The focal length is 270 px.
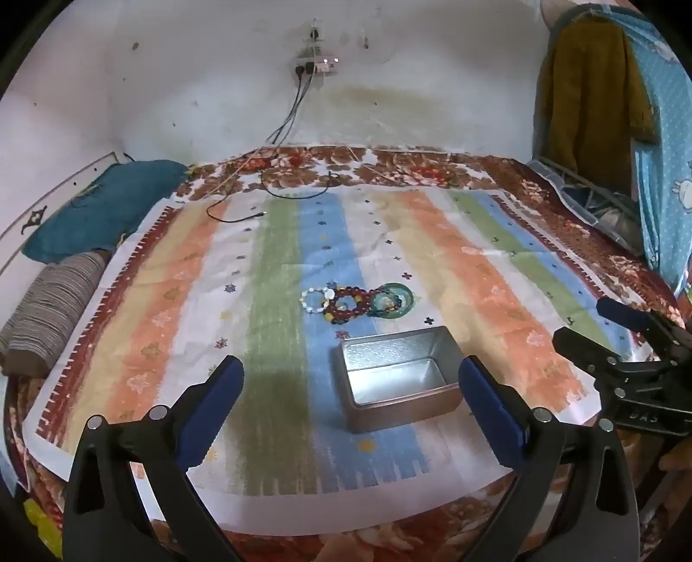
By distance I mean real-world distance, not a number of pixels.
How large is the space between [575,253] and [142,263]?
1263mm

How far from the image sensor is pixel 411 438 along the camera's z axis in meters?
0.267

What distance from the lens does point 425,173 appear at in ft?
3.130

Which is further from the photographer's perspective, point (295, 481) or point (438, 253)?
point (438, 253)

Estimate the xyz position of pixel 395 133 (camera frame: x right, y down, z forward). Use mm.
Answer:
(197, -663, 1012)

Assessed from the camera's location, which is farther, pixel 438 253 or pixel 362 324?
pixel 438 253

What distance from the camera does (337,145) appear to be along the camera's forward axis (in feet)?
3.297

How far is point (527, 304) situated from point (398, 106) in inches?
37.11

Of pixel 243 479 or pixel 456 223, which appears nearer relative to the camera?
pixel 243 479

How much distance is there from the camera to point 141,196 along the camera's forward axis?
642 millimetres

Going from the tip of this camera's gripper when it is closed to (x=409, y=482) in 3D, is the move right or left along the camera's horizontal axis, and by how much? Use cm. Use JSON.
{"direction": "right", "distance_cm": 6.2}

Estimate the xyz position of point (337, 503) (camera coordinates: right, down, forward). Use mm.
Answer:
(-14, 218, 199)

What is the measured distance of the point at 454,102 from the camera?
927 mm

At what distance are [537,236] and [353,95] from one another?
877 millimetres

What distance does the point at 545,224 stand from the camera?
0.801 meters

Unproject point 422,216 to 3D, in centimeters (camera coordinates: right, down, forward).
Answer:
(20.3, -19.4, 71.3)

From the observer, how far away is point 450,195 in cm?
85.8

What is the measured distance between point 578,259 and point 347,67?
1.092m

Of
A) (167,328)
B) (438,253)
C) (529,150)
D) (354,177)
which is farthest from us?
(529,150)

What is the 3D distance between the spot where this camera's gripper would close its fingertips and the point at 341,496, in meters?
0.194

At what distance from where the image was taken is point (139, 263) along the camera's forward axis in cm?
50.6

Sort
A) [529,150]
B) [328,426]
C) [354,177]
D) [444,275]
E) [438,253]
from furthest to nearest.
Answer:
[529,150] > [354,177] > [438,253] > [444,275] > [328,426]

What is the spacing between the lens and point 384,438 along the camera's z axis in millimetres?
268

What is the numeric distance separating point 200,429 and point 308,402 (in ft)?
0.828

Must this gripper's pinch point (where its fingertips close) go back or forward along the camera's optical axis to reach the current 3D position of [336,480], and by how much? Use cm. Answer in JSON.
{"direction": "forward", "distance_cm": 9.2}

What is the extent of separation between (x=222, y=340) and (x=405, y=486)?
32.0 centimetres

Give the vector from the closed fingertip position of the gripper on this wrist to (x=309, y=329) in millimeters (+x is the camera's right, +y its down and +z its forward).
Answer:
(-62, 32, 268)
